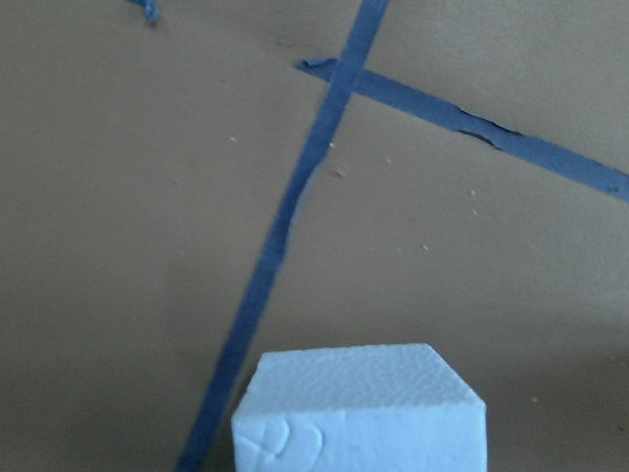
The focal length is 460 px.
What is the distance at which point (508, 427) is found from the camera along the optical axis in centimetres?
18.0

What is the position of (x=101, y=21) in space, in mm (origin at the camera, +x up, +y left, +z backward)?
(88, 87, -186)

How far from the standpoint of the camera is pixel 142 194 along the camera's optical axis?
186mm

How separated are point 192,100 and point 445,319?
0.13m

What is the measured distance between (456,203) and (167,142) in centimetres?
11.8

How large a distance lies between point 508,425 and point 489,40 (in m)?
0.15

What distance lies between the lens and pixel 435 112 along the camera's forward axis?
181mm

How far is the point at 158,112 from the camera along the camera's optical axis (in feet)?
0.61

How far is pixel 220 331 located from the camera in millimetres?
185

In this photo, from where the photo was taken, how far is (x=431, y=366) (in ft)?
0.47

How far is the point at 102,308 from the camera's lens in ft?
0.61

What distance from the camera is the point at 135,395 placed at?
18.6cm

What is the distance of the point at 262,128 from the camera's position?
0.18m

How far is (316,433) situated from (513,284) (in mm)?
107

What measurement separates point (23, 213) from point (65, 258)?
0.084ft

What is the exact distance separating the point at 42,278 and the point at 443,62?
18.4 cm

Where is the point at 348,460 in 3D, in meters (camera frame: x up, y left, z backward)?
(-0.055, -0.008, -0.112)

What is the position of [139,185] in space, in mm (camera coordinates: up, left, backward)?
(20, 71, -186)
